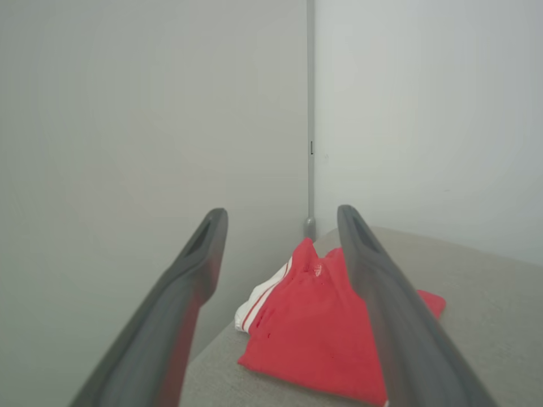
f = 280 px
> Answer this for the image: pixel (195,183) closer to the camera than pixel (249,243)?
yes
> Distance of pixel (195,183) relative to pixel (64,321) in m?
0.263
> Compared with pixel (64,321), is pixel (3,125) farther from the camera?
no
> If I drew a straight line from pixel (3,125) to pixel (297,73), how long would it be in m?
0.548
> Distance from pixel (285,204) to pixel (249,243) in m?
0.145
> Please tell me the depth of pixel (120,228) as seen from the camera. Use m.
0.412
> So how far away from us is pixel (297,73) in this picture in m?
0.656
